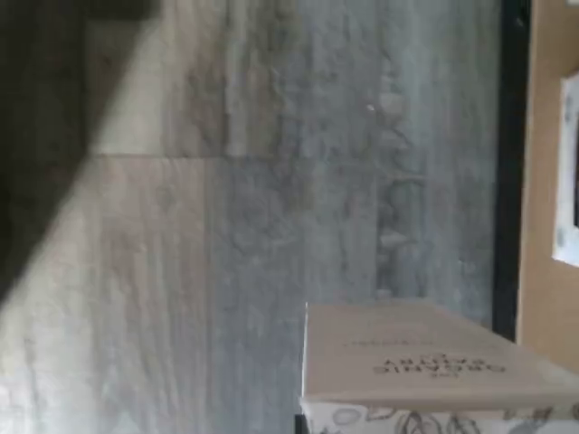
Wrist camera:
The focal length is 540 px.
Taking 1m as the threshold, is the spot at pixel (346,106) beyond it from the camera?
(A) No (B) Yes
A
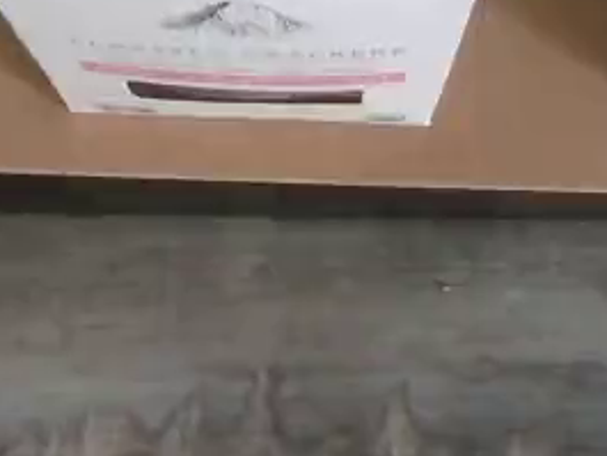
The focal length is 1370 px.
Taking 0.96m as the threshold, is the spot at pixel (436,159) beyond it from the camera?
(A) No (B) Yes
A
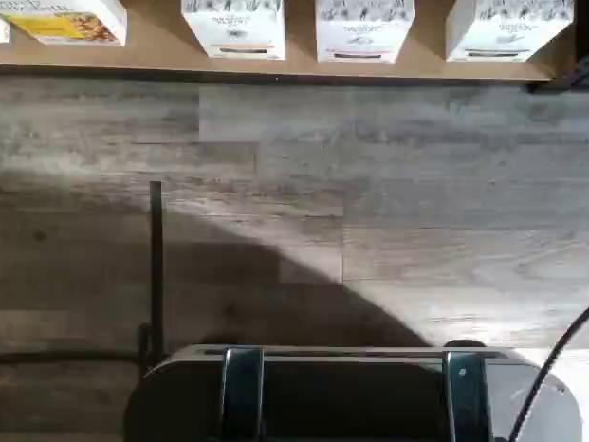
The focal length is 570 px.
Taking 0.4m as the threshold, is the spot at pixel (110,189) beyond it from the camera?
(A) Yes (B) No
A
